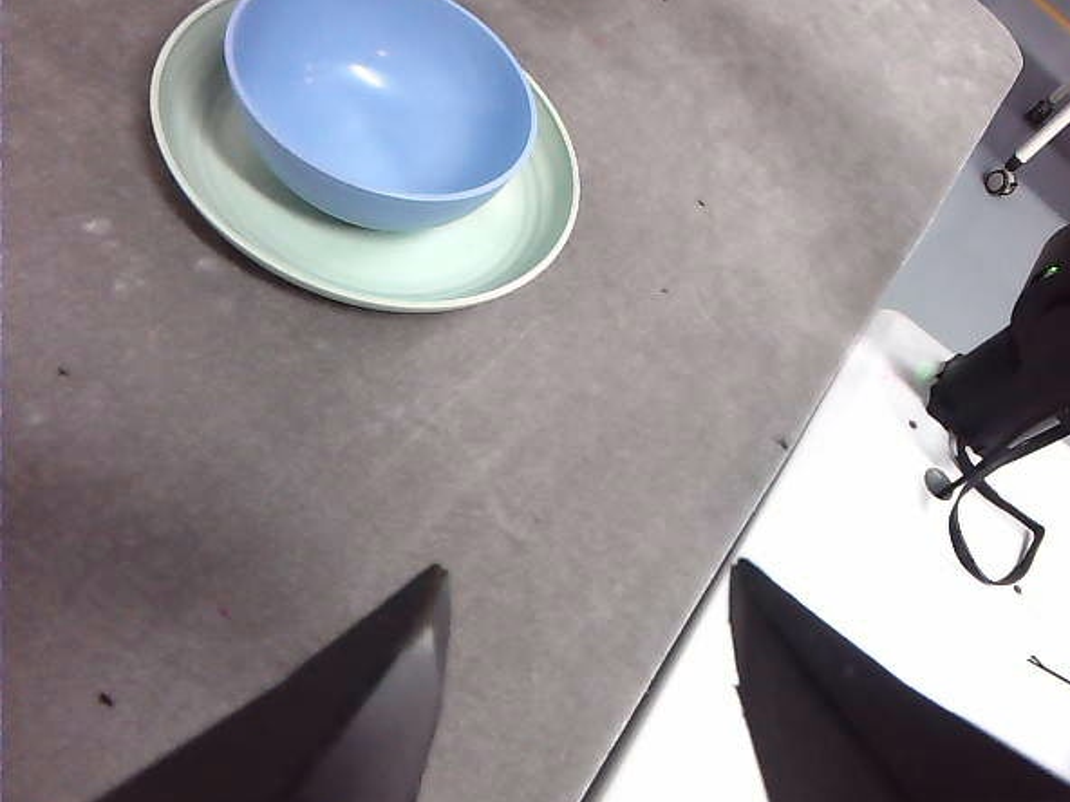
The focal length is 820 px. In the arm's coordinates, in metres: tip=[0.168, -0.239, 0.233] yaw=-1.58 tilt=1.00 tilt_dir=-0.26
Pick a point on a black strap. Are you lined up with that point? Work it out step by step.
Black strap: pixel (957, 530)
Spot straight below the gripper: (383, 793)
Gap right in the picture: about 0.293 m
Gap up in the picture: about 0.144 m
Picture right, in the arm's axes = (cos(yaw), sin(yaw)) = (cos(-1.58), sin(-1.58)) = (-0.009, -1.000)
Picture up, in the arm's axes = (-sin(yaw), cos(yaw)) = (1.000, -0.009)
Move = gap right * picture right + gap up * picture up = 0.293 * (-0.009, -1.000) + 0.144 * (1.000, -0.009) = (0.141, -0.294) m
Goal = tip + move = (0.168, -0.239) + (0.141, -0.294) = (0.309, -0.533) m
Length of the move = sqrt(0.141^2 + (-0.294)^2) = 0.326 m
Lined up (within 0.02 m)? 0.326 >= 0.02, so no
